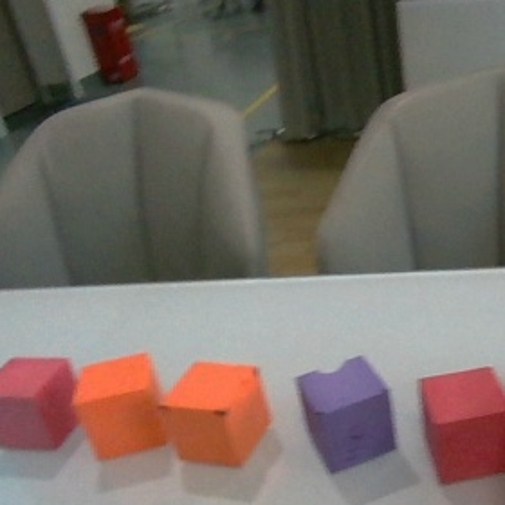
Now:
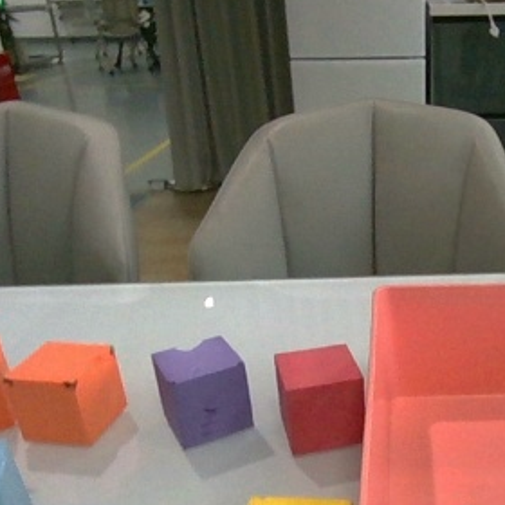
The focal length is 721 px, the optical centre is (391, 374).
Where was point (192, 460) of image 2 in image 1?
[338, 486]
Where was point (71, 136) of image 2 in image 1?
[196, 123]
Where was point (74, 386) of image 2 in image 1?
[225, 414]
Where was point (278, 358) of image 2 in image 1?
[423, 382]
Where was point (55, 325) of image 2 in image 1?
[194, 328]
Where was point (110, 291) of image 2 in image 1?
[244, 288]
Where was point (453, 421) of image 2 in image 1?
out of view
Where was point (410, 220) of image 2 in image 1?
out of view
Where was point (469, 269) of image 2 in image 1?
out of view
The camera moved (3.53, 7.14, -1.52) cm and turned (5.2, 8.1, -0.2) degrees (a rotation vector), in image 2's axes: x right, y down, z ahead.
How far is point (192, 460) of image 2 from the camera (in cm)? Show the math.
Same point in image 1: (338, 486)
Lens distortion: small
With the camera's turn undone = (338, 486) rotated by (-5.2, -8.1, 0.2) degrees = (231, 557)
Shift in y = 557 - 460 = 97 px
Pixels from centre = 557 - 374 = 183 px
Depth = (focal length · move down - pixels from centre · move ahead) / shift = (721 · 7.14 - 183 · (-1.52)) / 97 = (5147.94 - (-278.16)) / 97 = 5426.1 / 97 = 55.9 cm
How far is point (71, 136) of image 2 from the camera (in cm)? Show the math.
Same point in image 1: (196, 123)
Lens distortion: small
With the camera's turn undone = (196, 123) rotated by (-5.2, -8.1, 0.2) degrees = (89, 183)
Shift in y = 183 - 136 = 47 px
Pixels from centre = 183 - 374 = -191 px
Depth = (focal length · move down - pixels from centre · move ahead) / shift = (721 · 7.14 - (-191) · (-1.52)) / 47 = (5147.94 - 290.32) / 47 = 4857.62 / 47 = 103.4 cm
